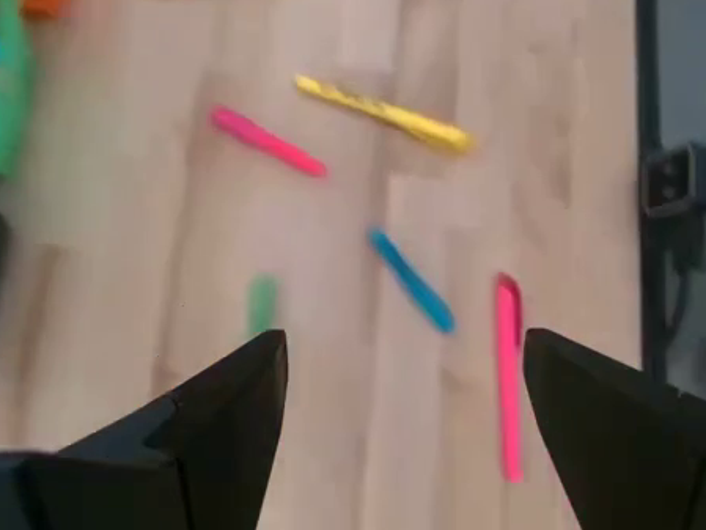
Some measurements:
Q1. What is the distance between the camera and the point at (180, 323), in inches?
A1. 13.0

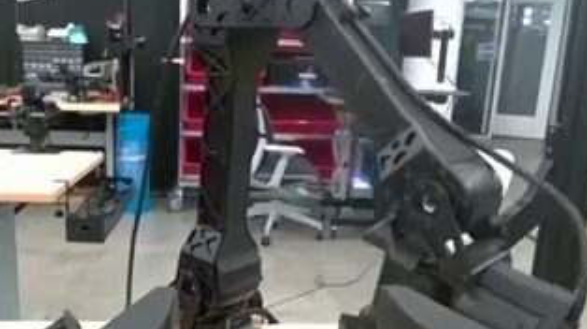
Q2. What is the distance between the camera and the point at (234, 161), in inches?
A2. 22.3

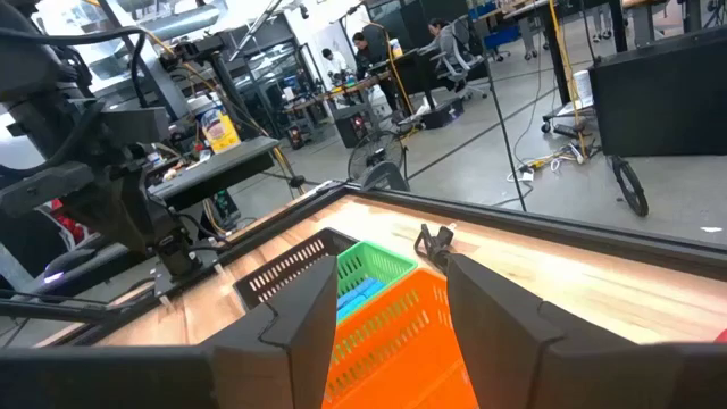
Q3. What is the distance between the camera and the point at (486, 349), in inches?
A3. 3.2

